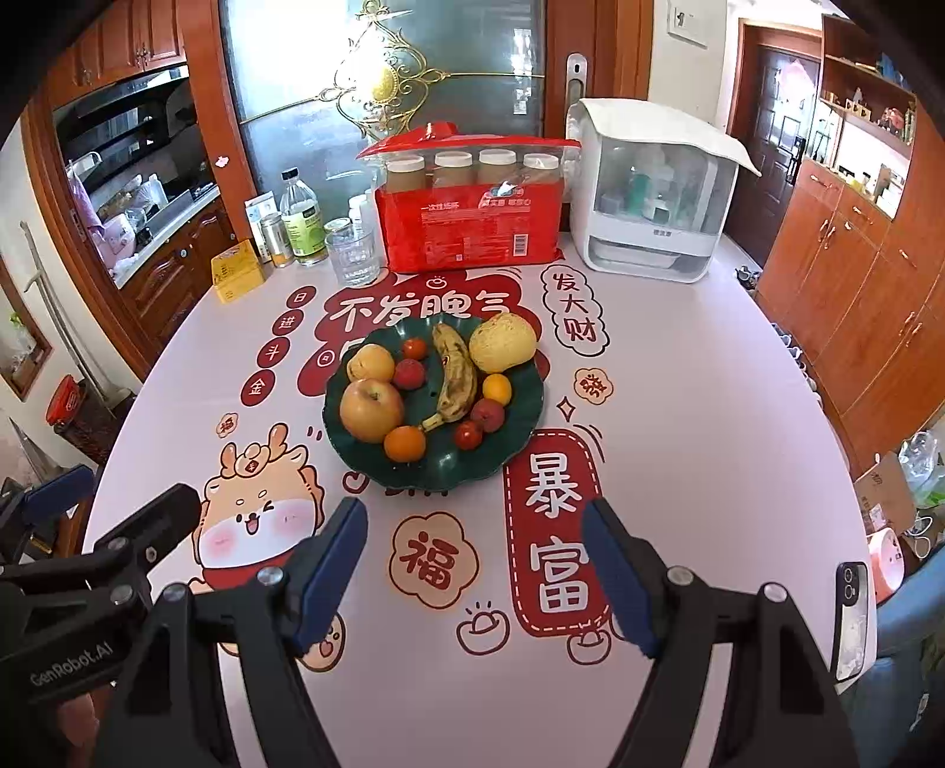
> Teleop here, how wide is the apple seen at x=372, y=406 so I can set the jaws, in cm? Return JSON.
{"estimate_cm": 6.1}
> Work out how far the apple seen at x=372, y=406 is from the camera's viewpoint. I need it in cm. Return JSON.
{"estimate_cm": 33.1}
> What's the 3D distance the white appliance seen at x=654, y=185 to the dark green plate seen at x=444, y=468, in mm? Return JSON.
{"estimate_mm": 510}
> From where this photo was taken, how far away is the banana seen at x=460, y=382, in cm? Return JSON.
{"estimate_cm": 36.8}
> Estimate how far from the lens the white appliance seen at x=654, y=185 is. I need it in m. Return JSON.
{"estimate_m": 0.427}
